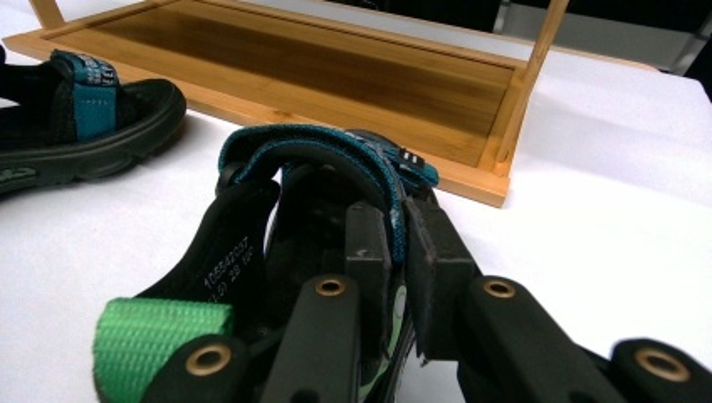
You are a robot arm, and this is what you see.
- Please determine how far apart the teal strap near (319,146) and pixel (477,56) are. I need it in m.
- 0.319 m
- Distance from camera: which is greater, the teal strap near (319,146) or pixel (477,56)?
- Pixel (477,56)
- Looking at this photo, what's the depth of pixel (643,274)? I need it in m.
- 0.188 m
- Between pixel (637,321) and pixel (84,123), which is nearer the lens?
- Pixel (637,321)
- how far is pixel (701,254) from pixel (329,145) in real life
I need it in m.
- 0.221 m
